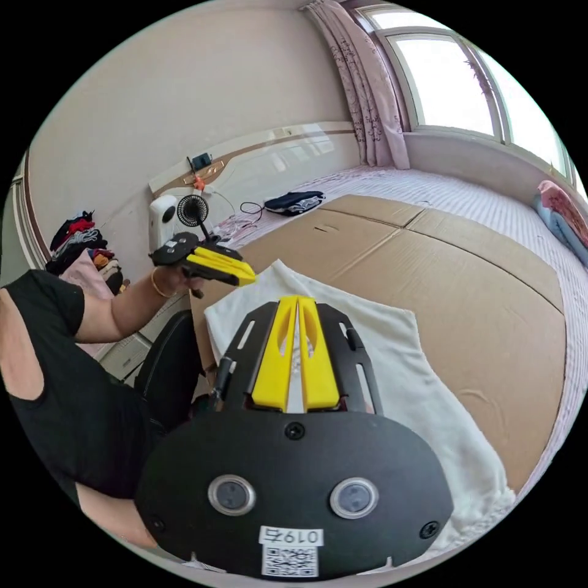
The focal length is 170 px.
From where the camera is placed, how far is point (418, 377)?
0.287 m

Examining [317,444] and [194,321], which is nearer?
[317,444]

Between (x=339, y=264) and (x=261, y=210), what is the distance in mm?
1305

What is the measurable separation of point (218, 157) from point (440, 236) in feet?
6.818

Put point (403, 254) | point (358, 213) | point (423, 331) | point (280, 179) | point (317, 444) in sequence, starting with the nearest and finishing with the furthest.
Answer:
point (317, 444) < point (423, 331) < point (403, 254) < point (358, 213) < point (280, 179)

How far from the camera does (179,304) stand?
4.513 feet

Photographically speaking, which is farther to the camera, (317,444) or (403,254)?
(403,254)

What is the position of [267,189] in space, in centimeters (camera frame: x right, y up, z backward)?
(-29.6, 131.2, -176.5)

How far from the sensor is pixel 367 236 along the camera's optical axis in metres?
0.747

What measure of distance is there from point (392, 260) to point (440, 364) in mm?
427

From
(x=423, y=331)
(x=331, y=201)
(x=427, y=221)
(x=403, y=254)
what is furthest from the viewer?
(x=331, y=201)

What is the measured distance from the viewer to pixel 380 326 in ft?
1.317

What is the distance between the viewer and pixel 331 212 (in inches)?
42.56

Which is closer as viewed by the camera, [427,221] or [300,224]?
[427,221]

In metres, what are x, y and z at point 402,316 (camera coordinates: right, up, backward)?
(0.277, -0.040, -0.384)

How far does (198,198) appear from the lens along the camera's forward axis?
1115 millimetres

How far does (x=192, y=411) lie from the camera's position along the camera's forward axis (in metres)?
0.686

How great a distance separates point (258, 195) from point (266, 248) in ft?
4.099

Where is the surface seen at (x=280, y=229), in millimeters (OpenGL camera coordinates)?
(-85, 472, -1083)

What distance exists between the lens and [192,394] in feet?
2.371

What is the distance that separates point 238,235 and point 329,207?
75.2cm

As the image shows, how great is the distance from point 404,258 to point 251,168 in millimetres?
1890

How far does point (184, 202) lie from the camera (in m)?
1.078
